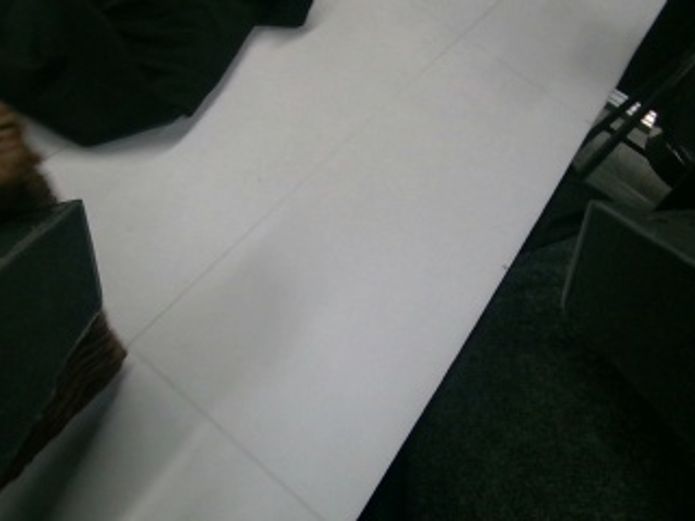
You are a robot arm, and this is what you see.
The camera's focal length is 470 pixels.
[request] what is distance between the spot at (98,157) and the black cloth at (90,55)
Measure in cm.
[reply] They're about 4.4 centimeters apart.
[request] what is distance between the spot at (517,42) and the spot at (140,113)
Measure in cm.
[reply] They're about 28.5 centimeters apart.
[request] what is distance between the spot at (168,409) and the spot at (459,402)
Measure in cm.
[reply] They're about 13.1 centimeters apart.
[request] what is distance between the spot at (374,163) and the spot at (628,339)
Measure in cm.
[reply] They're about 19.4 centimeters apart.
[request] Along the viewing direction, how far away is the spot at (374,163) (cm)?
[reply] 26.0 centimeters from the camera.
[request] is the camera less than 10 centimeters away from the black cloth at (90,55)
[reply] No.
